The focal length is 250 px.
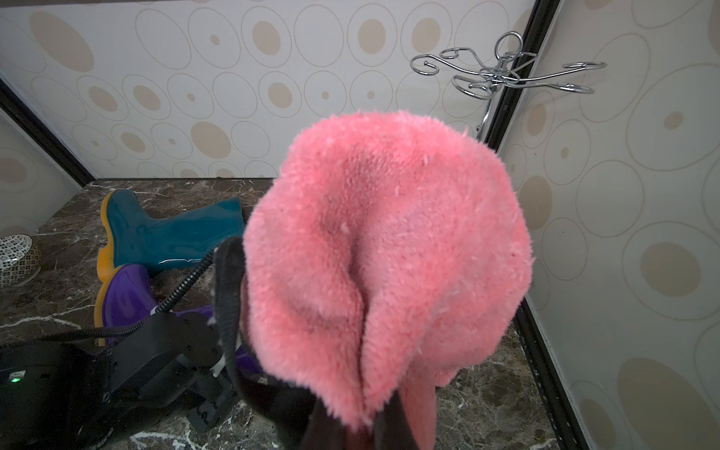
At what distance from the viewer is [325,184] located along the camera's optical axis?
0.073m

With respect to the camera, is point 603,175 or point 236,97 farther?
point 236,97

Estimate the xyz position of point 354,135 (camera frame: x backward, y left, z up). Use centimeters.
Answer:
(-7.4, 0.1, 2.4)

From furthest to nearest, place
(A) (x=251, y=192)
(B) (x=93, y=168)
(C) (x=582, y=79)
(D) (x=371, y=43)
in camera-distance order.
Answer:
(B) (x=93, y=168), (A) (x=251, y=192), (D) (x=371, y=43), (C) (x=582, y=79)

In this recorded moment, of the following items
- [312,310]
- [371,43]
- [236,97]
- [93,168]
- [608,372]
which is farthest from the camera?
[93,168]

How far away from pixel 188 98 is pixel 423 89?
0.580m

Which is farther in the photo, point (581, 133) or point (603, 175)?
point (581, 133)

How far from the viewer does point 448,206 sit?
73mm

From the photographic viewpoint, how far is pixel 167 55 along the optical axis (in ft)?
1.836

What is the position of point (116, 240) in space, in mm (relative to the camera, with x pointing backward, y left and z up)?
(-522, 504, -33)

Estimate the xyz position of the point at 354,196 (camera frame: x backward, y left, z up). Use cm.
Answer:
(-7.6, 0.1, 0.8)

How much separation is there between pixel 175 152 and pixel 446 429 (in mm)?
889

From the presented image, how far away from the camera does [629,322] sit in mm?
335

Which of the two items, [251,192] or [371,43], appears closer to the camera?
[371,43]

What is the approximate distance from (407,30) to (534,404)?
25.98 inches

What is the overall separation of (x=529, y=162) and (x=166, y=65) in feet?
2.744

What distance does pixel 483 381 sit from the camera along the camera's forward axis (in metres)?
0.401

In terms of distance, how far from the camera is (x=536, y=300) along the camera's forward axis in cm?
51.5

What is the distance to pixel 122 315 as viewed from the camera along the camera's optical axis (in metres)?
0.418

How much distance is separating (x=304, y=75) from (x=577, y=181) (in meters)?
0.576

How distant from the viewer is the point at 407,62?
558 millimetres

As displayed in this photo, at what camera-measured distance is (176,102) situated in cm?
63.3

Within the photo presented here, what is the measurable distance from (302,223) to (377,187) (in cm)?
2.4
